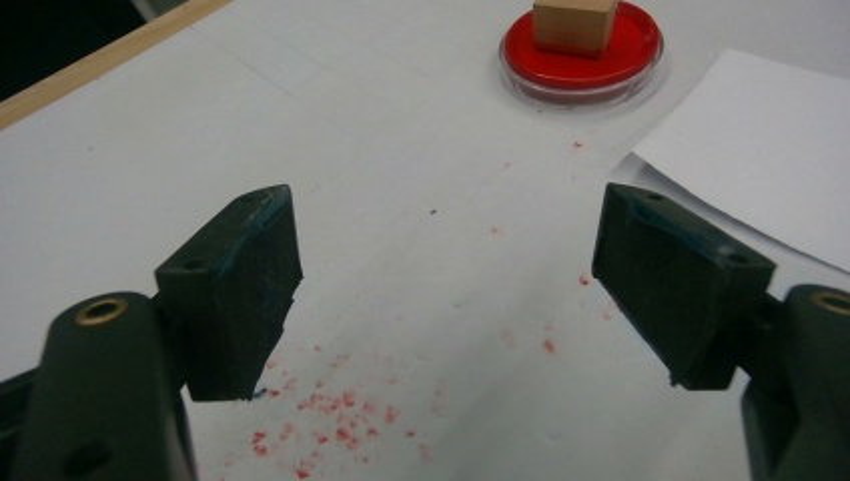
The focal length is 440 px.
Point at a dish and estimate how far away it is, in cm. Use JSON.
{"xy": [564, 69], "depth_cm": 20.9}
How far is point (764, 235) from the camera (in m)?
0.159
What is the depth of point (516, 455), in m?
0.133
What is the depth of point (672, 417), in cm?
13.1
